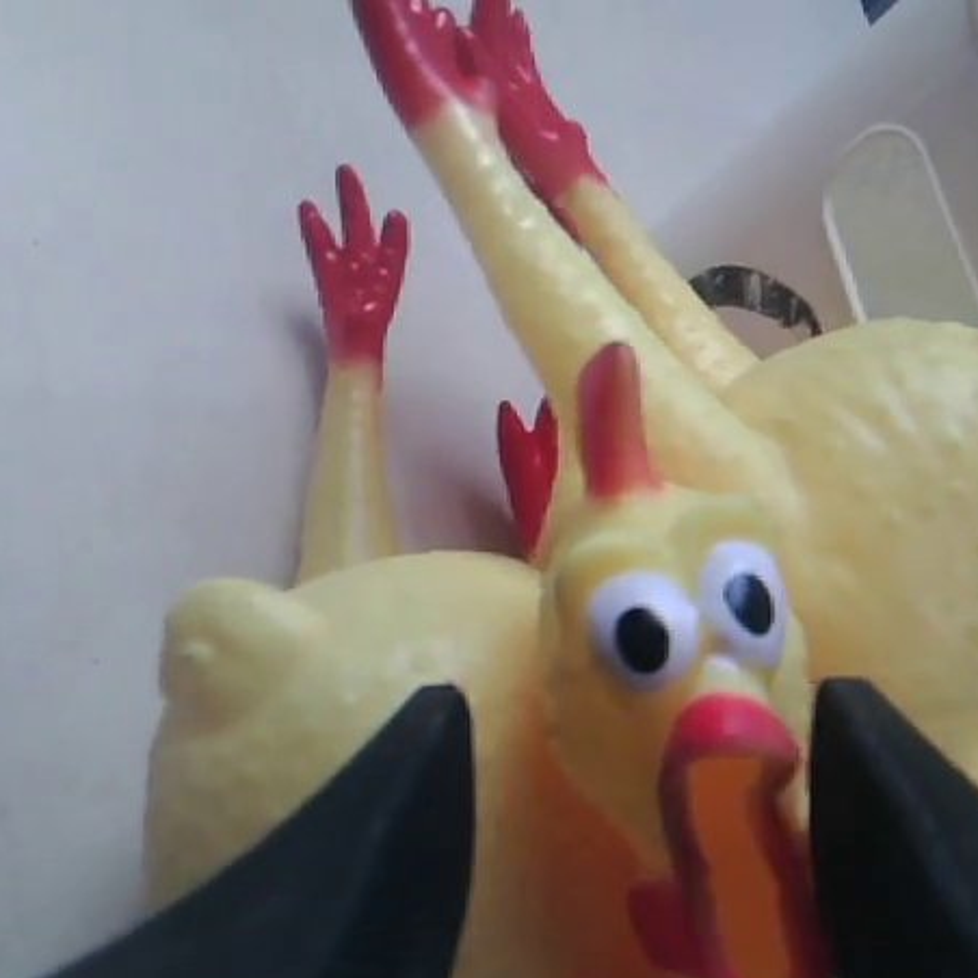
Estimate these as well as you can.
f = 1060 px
Input: After mirroring the image left-to-right, on which side of the gripper, right or left, would the red feet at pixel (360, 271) sit?
Output: right
Input: When laying out callouts, which side of the red feet, left or right, is farther from the gripper?
Output: left
